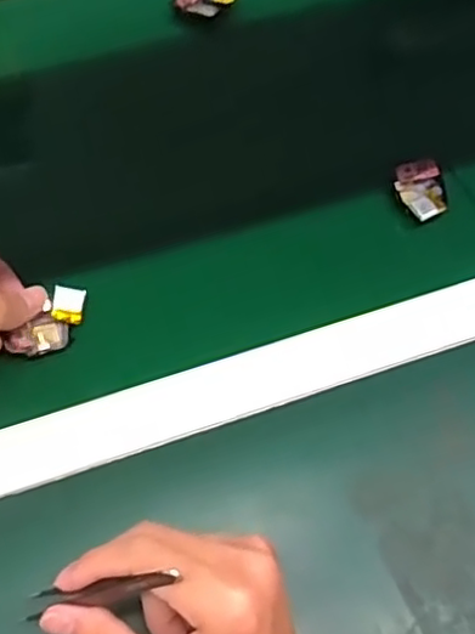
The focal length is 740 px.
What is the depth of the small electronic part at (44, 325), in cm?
47.7
